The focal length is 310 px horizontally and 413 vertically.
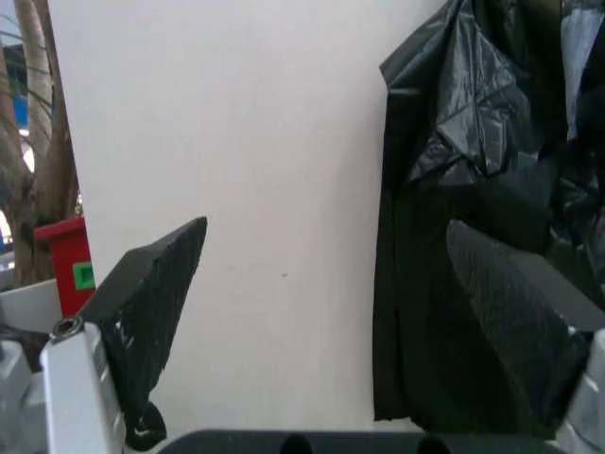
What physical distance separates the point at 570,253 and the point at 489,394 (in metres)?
0.163

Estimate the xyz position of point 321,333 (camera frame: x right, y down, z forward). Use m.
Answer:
(0.032, 0.114, 0.455)

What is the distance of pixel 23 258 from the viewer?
733 mm

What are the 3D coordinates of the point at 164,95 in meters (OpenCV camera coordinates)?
(-0.185, -0.138, 0.414)

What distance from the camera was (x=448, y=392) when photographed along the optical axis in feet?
1.327

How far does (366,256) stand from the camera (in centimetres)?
44.5

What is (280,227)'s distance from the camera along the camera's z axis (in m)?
0.438

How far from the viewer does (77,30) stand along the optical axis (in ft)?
1.320

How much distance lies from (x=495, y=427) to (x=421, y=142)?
0.292 meters

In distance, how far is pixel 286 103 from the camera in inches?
16.50

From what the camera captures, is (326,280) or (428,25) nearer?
(428,25)

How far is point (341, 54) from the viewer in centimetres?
41.3

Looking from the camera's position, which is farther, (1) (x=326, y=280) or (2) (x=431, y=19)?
(1) (x=326, y=280)

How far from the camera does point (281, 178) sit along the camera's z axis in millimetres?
430

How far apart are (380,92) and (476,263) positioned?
1.168ft

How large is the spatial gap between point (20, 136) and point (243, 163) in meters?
0.719

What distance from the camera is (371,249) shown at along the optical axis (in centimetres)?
44.4

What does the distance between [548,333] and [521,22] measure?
396 millimetres

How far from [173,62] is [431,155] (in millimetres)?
343

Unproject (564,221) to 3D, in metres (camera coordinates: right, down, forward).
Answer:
(0.310, -0.008, 0.357)
